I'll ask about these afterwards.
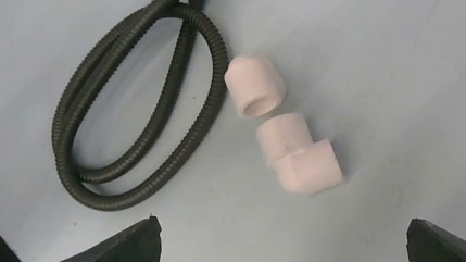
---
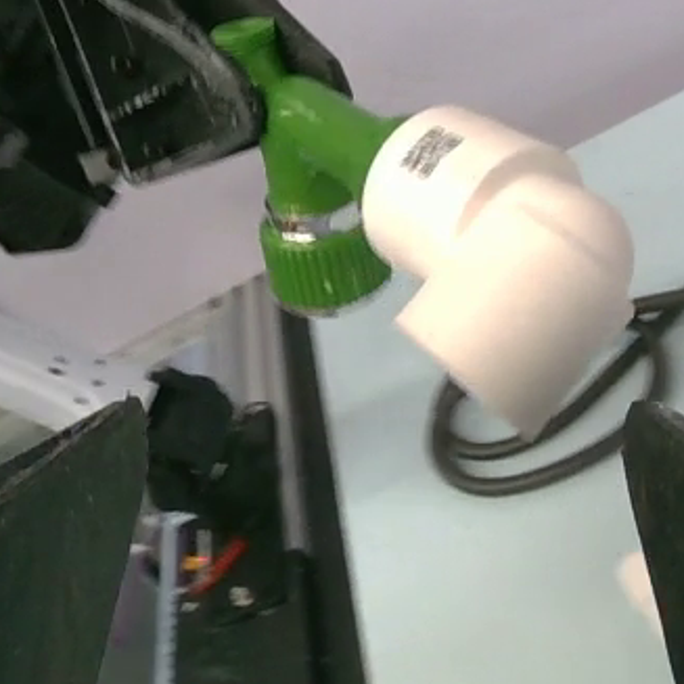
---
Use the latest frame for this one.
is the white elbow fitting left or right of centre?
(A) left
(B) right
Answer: B
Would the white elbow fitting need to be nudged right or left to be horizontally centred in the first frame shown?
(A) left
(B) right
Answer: A
